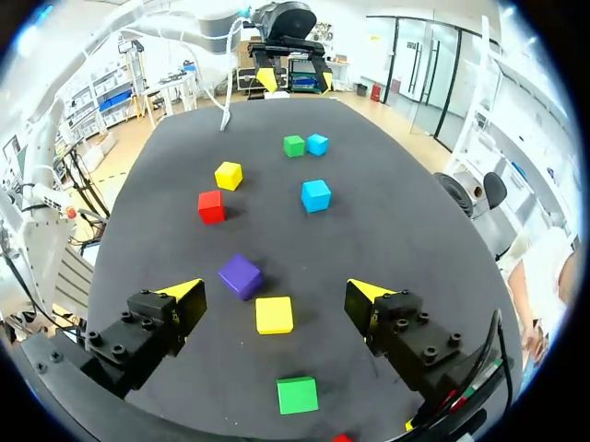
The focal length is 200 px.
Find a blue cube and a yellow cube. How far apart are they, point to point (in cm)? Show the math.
Blue cube: at (316, 193), depth: about 24.8 cm
Yellow cube: at (228, 175), depth: about 27.0 cm
Offset across the image: about 12.6 cm
Depth offset = 27.0 - 24.8 = 2.2 cm
Distance = sqrt(offset across the image^2 + depth offset^2) = sqrt(12.6^2 + 2.2^2) = 12.8 cm
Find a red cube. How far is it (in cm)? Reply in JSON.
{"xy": [212, 212], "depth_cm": 23.4}
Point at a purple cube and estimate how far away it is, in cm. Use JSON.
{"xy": [242, 276], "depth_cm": 17.0}
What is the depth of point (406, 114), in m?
3.053
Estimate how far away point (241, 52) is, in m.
2.700
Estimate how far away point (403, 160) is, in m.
0.383
